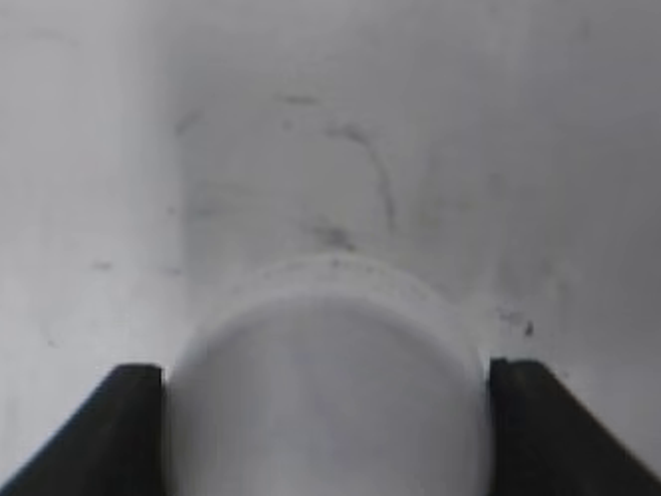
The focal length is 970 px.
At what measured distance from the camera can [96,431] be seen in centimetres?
9.9

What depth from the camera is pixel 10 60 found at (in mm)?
128

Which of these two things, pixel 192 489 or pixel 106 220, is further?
pixel 106 220

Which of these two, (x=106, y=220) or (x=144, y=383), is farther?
(x=106, y=220)

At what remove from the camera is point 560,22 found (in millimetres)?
117

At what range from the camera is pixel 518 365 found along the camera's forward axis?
0.381 ft

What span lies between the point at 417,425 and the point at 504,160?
36mm

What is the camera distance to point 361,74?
0.12 m

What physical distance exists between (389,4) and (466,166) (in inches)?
0.89

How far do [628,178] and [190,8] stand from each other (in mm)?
59

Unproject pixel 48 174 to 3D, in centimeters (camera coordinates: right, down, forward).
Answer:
(-3.8, -1.0, 13.3)

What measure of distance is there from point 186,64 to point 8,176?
3.0 cm

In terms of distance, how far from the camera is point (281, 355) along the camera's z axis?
10.9cm

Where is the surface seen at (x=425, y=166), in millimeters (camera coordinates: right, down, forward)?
(12, -11, 125)

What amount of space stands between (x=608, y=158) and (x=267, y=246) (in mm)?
46

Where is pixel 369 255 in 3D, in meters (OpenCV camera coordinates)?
(0.005, 0.001, 0.130)

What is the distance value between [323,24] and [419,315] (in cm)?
3.8

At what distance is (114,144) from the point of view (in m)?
0.13

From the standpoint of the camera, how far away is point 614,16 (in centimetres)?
11.6

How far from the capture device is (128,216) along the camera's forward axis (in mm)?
133
